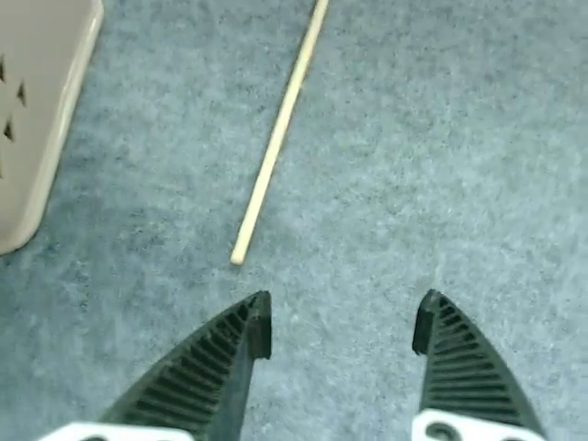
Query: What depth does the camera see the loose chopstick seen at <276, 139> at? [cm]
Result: Around 21.2 cm.
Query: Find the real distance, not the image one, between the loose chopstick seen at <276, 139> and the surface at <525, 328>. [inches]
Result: They're about 6.0 in apart.
